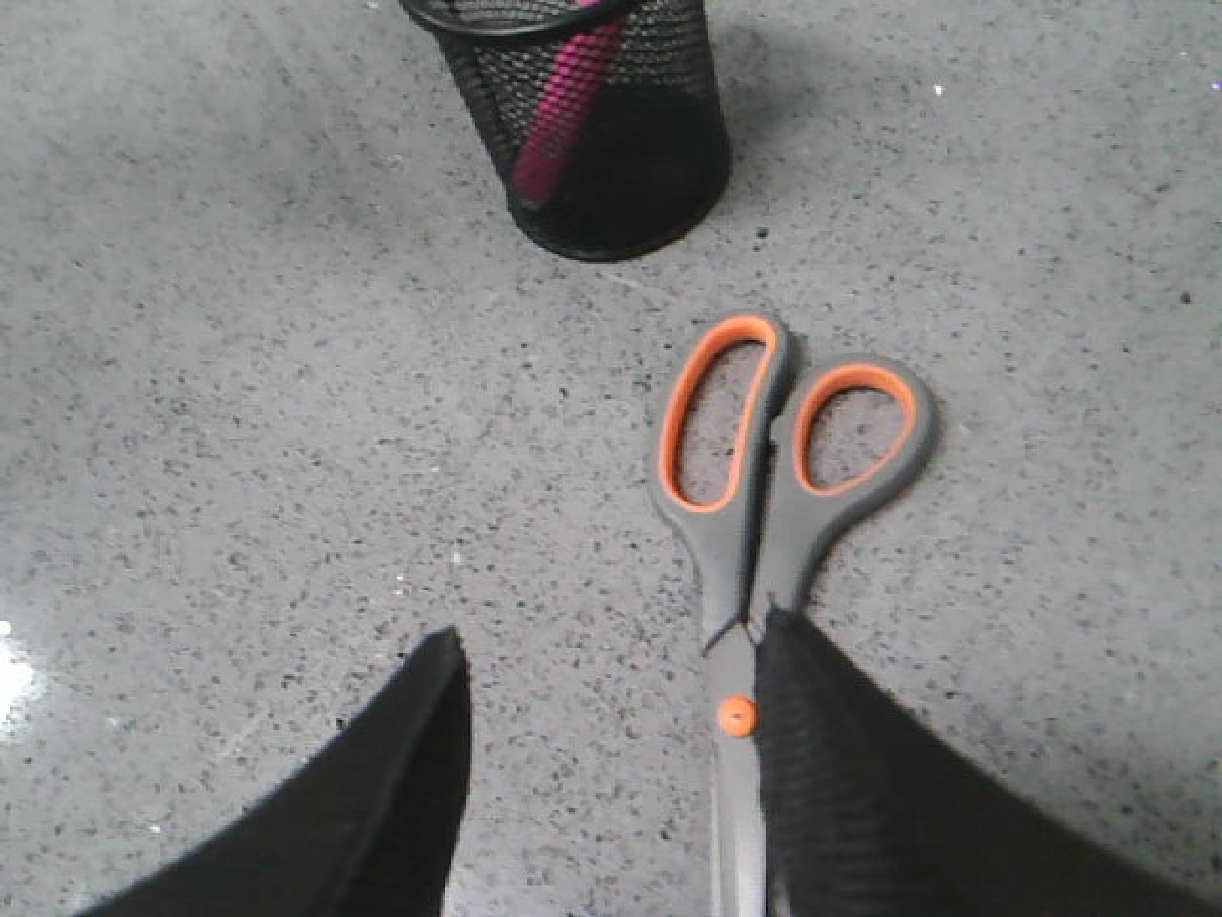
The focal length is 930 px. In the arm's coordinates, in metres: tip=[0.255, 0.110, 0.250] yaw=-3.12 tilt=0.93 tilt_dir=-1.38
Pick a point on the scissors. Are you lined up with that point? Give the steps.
Scissors: pixel (760, 539)
Where the gripper would land if lowered straight down: (749, 847)
Offset right in the picture ≈ 0.012 m
Offset up in the picture ≈ 0.076 m
Picture right, in the arm's axes = (cos(yaw), sin(yaw)) = (cos(-3.12), sin(-3.12)) = (-1.000, -0.022)
Picture up, in the arm's axes = (-sin(yaw), cos(yaw)) = (0.022, -1.000)
Move = offset right * picture right + offset up * picture up = 0.012 * (-1.000, -0.022) + 0.076 * (0.022, -1.000) = (-0.010, -0.076) m
Target = tip + move = (0.255, 0.110) + (-0.010, -0.076) = (0.245, 0.034) m
Length of the move = sqrt((-0.010)^2 + (-0.076)^2) = 0.077 m
Lined up (within 0.02 m)? 0.077 >= 0.02, so no
